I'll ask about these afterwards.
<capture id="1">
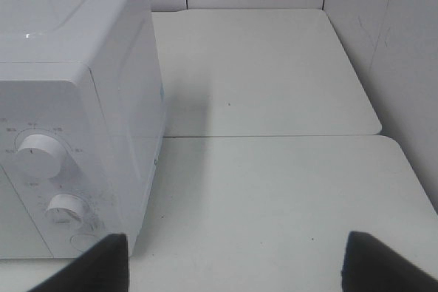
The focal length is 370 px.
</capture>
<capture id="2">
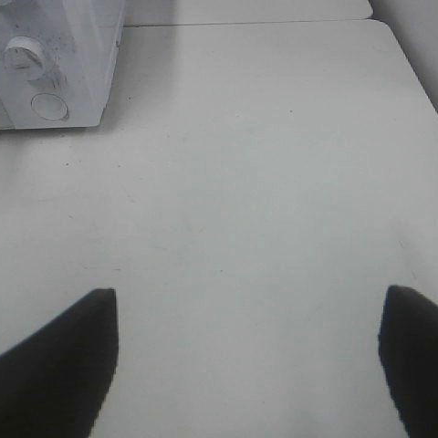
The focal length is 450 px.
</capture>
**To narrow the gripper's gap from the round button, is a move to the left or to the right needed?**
left

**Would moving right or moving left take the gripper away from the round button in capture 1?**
right

